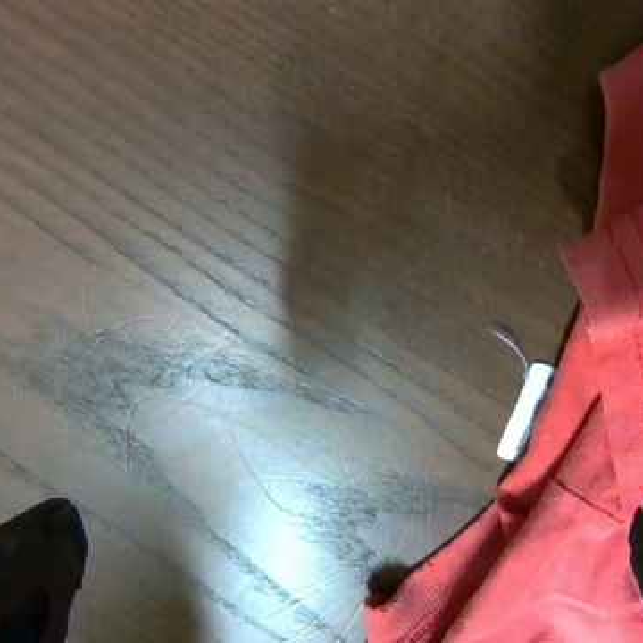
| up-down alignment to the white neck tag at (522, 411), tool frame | 3 cm down. |
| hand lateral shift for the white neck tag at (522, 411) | 5 cm to the right. |
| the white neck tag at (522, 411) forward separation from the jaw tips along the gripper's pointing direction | 8 cm. |
